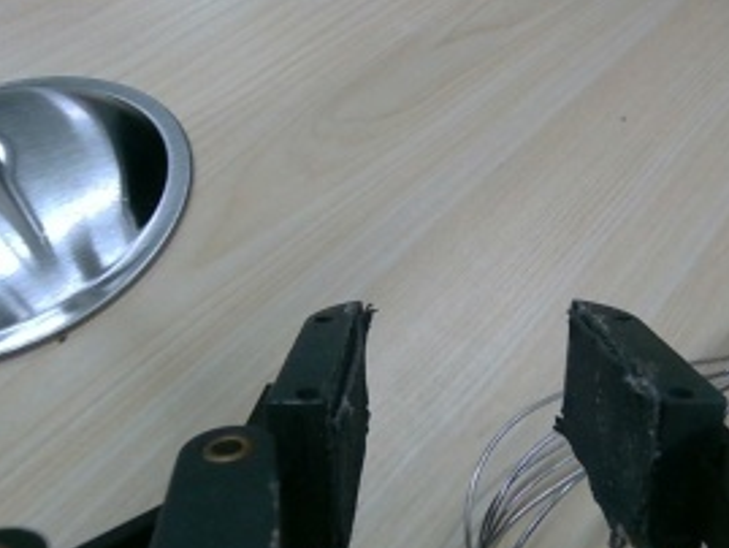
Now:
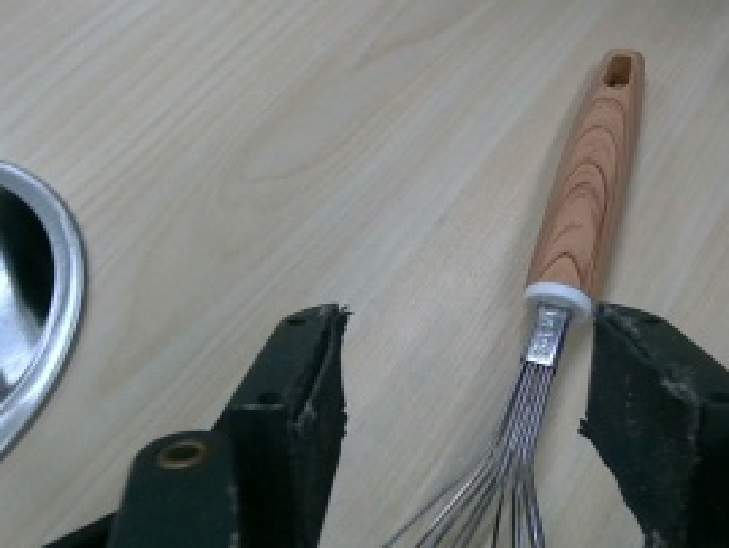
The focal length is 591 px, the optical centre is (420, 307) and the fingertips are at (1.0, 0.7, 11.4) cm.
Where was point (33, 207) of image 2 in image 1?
[152, 125]
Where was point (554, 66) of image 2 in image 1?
[610, 59]
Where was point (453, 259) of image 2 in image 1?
[512, 194]
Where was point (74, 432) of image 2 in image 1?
[169, 293]
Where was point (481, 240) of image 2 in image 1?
[537, 182]
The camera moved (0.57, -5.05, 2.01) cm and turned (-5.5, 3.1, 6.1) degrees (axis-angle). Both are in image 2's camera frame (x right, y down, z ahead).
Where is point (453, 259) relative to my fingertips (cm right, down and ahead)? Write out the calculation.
In image 1: (512, 194)
Lens distortion: small
Without the rotation = (512, 194) rotated by (5.5, -3.1, -6.1) degrees = (466, 127)
Shift in y = 127 - 259 = -132 px
Pixels from centre = 127 - 307 = -180 px
Depth = (focal length * move down - pixels from centre * move ahead) / shift = (591 * (-5.05) - (-180) * 2.01) / (-132) = (-2984.55 - (-361.8)) / (-132) = -2622.75 / (-132) = 19.9 cm
Right of the camera = (x - centre x) * depth / focal length = (453 - 420) * 19.9 / 591 = 1.1 cm
Down from the camera = (y - centre y) * depth / focal length = (259 - 307) * 19.9 / 591 = -1.6 cm
From the fingertips = (right, down, depth) - fingertips = (1.1, -1.6, 19.9) - (1.0, 0.7, 11.4) = (0.1, -2.3, 8.5) cm
Between the fingers? no
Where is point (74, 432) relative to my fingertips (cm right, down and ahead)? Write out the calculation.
In image 1: (169, 293)
Lens distortion: small
Without the rotation = (169, 293) rotated by (5.5, -3.1, -6.1) degrees = (126, 264)
Shift in y = 264 - 432 = -168 px
Pixels from centre = 264 - 307 = -43 px
Depth = (focal length * move down - pixels from centre * move ahead) / shift = (591 * (-5.05) - (-43) * 2.01) / (-168) = (-2984.55 - (-86.43)) / (-168) = -2898.12 / (-168) = 17.3 cm
Right of the camera = (x - centre x) * depth / focal length = (74 - 420) * 17.3 / 591 = -10.1 cm
Down from the camera = (y - centre y) * depth / focal length = (432 - 307) * 17.3 / 591 = 3.7 cm
From the fingertips = (right, down, depth) - fingertips = (-10.1, 3.7, 17.3) - (1.0, 0.7, 11.4) = (-11.1, 3.0, 5.9) cm
Between the fingers? no
